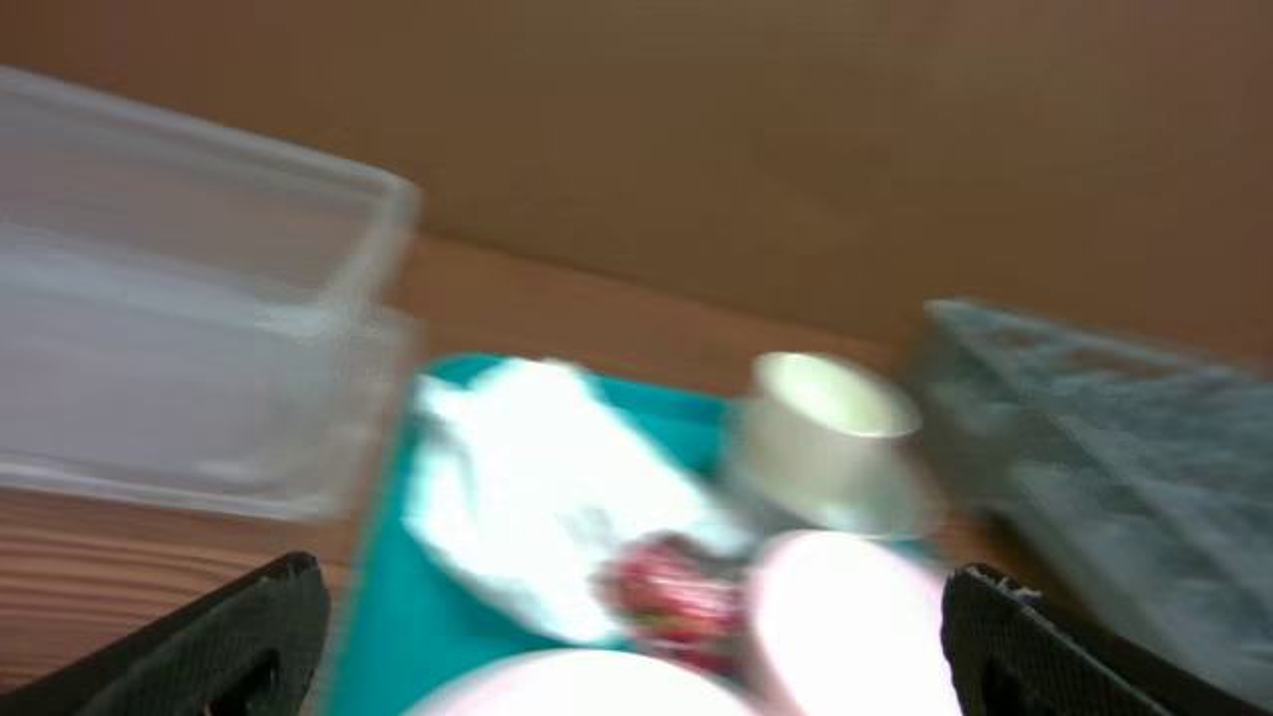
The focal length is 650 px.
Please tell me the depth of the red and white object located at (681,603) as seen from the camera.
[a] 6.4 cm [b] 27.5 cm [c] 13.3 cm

b

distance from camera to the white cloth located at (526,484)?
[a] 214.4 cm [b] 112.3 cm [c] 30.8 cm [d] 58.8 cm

c

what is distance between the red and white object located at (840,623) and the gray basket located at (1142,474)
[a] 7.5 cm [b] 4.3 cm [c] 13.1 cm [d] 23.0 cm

d

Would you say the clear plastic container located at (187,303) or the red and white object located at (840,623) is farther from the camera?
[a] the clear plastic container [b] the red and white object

b

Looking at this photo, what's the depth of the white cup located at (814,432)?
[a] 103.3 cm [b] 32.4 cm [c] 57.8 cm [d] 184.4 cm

b

